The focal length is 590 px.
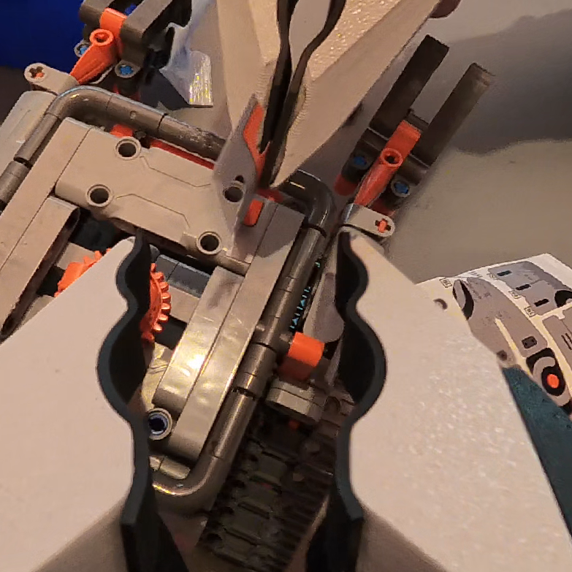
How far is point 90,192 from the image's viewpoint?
155 millimetres

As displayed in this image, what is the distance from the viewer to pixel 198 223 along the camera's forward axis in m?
0.156

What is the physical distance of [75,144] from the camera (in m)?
0.159

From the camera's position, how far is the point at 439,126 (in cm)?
19.0

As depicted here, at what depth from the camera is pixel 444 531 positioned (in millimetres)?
68

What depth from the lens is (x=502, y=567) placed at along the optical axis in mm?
65

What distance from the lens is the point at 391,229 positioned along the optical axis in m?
0.179

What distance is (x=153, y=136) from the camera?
169mm

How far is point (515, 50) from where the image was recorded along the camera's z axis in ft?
1.175
